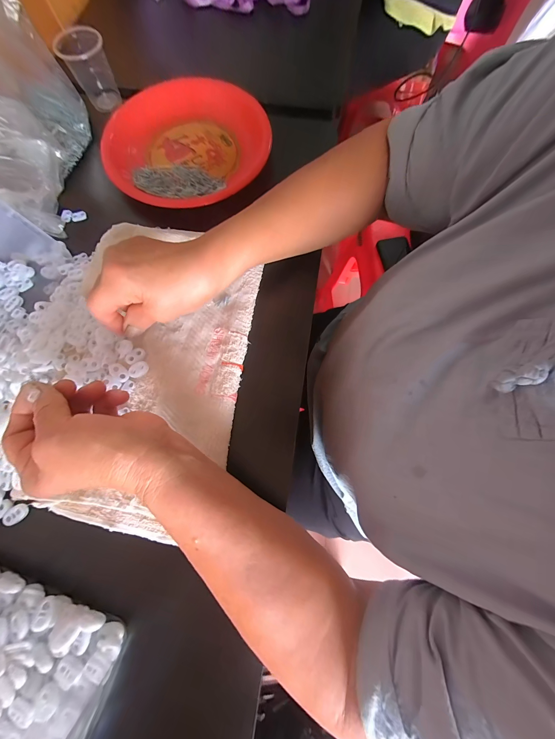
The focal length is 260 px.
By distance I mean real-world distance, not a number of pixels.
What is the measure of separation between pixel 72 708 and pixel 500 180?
0.512 m

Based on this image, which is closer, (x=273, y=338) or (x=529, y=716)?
(x=529, y=716)

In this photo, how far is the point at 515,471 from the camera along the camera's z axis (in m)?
0.150

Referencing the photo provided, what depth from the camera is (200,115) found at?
38.5 cm

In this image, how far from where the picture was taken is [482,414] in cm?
16.7

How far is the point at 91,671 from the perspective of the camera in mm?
213

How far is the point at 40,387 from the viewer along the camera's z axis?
0.656ft

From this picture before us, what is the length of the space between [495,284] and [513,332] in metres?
0.033

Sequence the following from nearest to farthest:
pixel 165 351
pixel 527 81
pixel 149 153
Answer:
pixel 527 81
pixel 165 351
pixel 149 153

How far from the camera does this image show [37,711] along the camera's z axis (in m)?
0.202

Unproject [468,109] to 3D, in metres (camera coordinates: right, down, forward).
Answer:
(0.139, -0.190, 0.188)

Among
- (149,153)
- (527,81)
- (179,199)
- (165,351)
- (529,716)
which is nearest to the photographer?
(529,716)

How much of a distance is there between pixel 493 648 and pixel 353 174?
0.367m

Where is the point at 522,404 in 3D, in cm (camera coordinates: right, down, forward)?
(14.2, 2.0, 14.9)

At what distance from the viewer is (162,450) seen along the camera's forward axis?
0.192 metres

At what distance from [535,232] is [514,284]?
0.031m

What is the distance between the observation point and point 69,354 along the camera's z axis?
0.931 feet

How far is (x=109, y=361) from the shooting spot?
0.924 feet

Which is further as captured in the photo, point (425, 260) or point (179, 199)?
point (179, 199)

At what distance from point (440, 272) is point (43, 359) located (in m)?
0.384

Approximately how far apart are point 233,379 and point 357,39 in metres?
1.201

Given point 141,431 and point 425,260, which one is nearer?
point 141,431

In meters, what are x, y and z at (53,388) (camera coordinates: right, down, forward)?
(-0.179, 0.015, 0.206)
